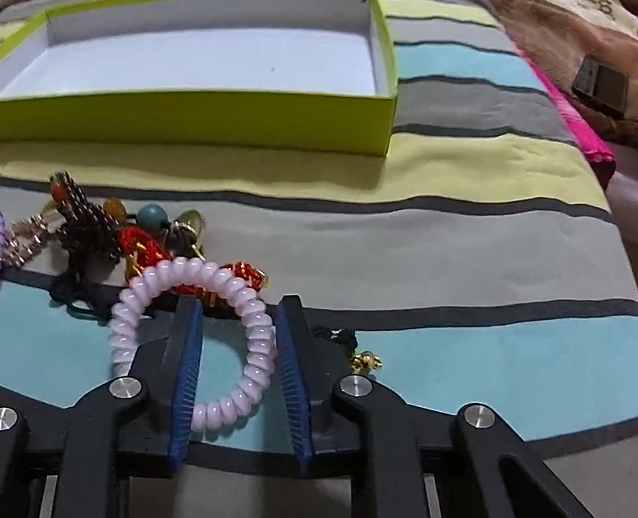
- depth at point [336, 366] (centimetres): 9.0
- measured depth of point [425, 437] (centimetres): 7.4
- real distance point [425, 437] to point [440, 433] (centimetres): 0.4
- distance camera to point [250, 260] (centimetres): 15.3
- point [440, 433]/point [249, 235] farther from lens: point [249, 235]
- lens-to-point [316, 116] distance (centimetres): 17.1
